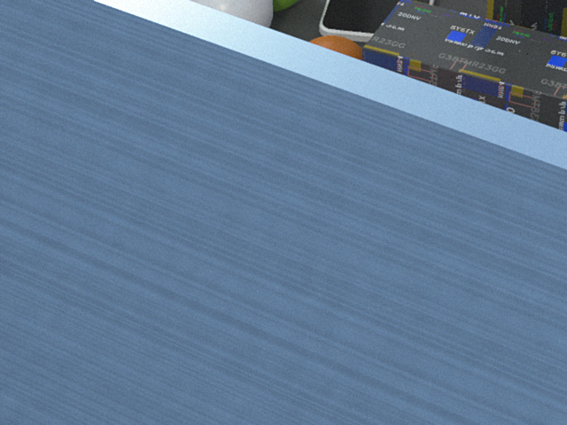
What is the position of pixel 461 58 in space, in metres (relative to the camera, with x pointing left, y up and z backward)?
(-0.115, 0.100, -1.219)

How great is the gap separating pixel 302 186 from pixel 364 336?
0.073m

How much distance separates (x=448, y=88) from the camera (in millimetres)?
1219

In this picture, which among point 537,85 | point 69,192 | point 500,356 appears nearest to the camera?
point 500,356

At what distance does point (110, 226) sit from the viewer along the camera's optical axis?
831 mm

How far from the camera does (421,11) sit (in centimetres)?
126.3

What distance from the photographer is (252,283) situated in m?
0.798

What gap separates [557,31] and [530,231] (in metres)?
0.614

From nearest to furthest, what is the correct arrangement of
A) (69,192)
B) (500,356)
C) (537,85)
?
(500,356)
(69,192)
(537,85)

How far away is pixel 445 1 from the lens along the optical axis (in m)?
1.408

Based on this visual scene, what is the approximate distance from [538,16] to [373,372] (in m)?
0.537

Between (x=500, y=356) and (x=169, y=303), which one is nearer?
(x=500, y=356)

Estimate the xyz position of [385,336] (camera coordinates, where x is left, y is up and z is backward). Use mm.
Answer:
(-42, -51, -769)

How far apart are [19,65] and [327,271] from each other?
162 millimetres

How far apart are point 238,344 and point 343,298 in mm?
75

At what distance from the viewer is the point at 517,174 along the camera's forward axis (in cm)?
68.0

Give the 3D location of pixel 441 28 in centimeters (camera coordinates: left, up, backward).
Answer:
(-10.5, 12.2, -124.7)

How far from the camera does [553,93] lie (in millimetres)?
1188

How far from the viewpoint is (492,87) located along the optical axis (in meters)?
1.203

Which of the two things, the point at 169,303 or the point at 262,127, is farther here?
the point at 169,303

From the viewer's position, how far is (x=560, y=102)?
1.186m

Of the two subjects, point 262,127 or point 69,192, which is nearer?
point 262,127

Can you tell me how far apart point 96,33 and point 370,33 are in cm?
61.4
